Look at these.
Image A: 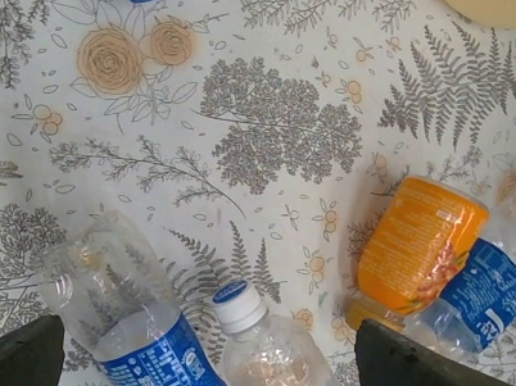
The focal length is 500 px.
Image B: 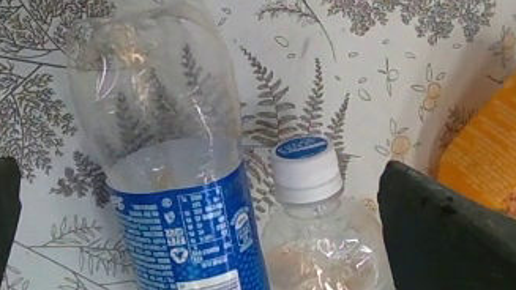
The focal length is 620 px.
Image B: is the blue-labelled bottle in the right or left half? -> left
